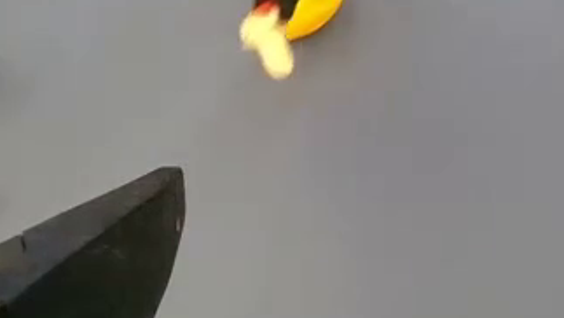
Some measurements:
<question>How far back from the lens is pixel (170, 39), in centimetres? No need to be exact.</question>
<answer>41 cm</answer>
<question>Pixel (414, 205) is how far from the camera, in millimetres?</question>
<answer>319 mm</answer>
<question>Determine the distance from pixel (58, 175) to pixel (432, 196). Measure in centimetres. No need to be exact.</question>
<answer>24 cm</answer>
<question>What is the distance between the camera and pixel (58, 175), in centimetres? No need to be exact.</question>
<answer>39 cm</answer>
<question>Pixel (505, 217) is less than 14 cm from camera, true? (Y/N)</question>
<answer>N</answer>
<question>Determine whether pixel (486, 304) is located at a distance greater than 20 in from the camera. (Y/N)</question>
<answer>N</answer>
